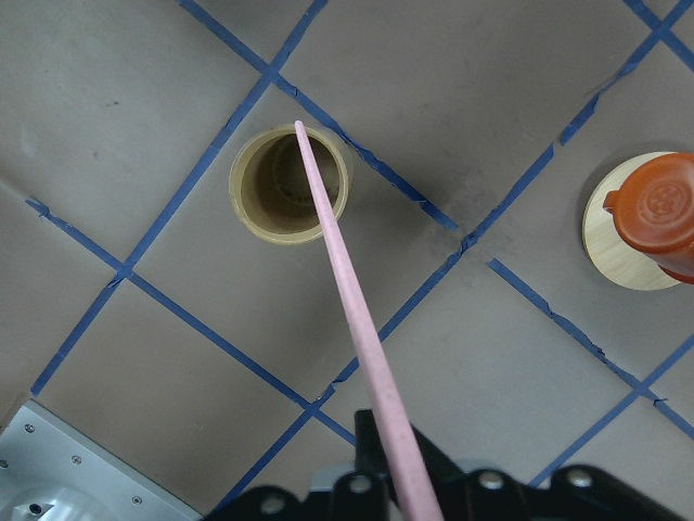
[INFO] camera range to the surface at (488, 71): 17.2 inches
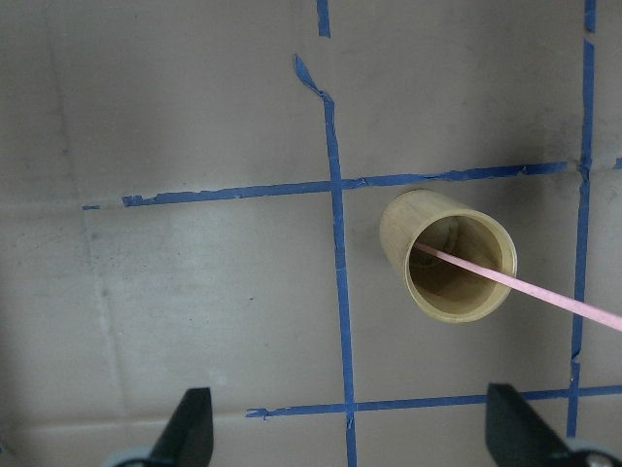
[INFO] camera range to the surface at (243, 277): 17.9 inches
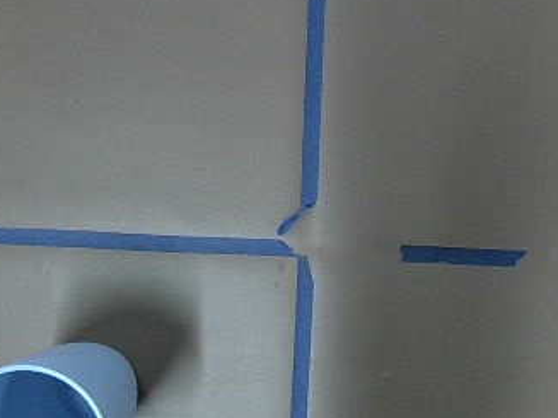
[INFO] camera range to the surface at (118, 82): 18.6 inches
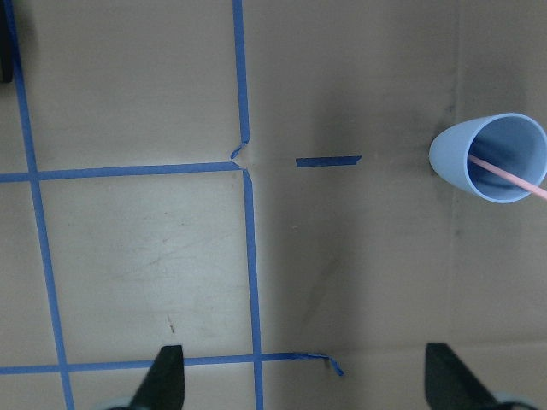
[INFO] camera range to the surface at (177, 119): 17.2 inches
